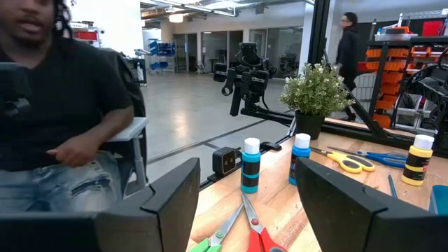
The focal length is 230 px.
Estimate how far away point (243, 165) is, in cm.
40.5
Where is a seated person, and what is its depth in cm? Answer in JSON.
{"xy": [63, 120], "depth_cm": 59.6}
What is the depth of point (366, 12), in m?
3.875
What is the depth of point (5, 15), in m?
0.492
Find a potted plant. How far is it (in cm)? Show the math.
Location: (318, 94)
Edge pixels: (295, 113), (342, 79)
Size in pixels = √((342 - 295)² + (113 - 79)²) = 58 px
Physical size ≈ 16.3 cm
Depth = focal length · physical size / size in pixels = 230 · 16.3 / 58 = 64.6 cm
